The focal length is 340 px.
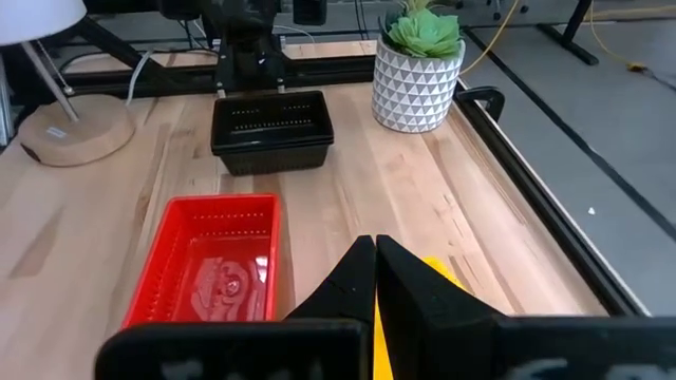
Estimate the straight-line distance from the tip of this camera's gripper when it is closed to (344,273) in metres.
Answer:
0.034

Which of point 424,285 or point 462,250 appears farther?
point 462,250

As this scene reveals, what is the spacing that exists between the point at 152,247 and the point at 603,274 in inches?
18.36

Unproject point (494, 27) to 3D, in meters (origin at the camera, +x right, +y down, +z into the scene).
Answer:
(1.307, -1.420, 2.984)

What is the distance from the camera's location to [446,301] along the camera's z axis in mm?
65

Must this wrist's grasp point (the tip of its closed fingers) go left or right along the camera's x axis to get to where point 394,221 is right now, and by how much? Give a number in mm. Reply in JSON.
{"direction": "right", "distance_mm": 52}

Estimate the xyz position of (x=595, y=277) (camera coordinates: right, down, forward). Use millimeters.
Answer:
(274, 95, 374)

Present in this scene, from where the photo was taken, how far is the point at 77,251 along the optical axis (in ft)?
1.267

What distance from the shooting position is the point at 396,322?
79 mm

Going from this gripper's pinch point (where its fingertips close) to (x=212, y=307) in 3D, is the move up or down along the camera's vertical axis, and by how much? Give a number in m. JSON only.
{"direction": "down", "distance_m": 0.098}

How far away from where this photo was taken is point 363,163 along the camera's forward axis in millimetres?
506

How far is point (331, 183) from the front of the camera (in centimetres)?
47.6

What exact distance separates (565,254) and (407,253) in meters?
0.403

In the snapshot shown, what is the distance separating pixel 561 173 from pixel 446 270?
1.720m

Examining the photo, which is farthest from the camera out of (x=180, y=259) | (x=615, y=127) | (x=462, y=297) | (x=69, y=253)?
(x=615, y=127)

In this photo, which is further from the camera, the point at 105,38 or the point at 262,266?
the point at 105,38

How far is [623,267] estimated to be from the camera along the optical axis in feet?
4.565

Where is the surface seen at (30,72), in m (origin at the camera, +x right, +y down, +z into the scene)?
(-0.505, -0.190, 0.547)

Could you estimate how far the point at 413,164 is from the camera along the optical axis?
507 millimetres

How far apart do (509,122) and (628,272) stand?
1025 millimetres

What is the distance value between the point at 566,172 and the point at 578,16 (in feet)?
6.098

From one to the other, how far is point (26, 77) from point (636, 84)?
3263 mm

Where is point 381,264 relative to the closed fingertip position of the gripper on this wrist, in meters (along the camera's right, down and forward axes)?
(-0.001, 0.000, -0.024)

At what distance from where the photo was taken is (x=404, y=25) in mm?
470

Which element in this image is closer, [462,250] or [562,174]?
[462,250]

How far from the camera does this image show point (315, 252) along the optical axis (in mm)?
397

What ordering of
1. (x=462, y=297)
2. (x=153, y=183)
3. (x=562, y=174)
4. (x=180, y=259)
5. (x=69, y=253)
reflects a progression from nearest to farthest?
(x=462, y=297) < (x=180, y=259) < (x=69, y=253) < (x=153, y=183) < (x=562, y=174)
